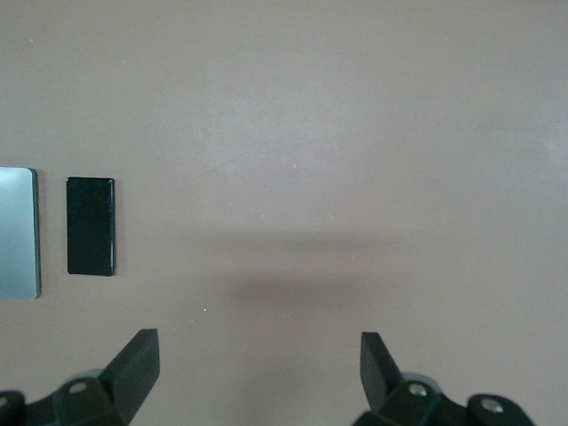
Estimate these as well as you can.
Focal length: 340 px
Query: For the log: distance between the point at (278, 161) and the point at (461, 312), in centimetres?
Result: 39.9 centimetres
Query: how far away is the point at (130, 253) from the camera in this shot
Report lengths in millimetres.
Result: 553 millimetres
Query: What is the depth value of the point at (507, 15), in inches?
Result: 20.6 inches
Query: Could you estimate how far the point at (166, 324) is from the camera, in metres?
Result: 0.567 metres
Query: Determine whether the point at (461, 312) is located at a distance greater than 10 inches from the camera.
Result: yes
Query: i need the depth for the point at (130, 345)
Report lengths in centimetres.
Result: 13.3 centimetres
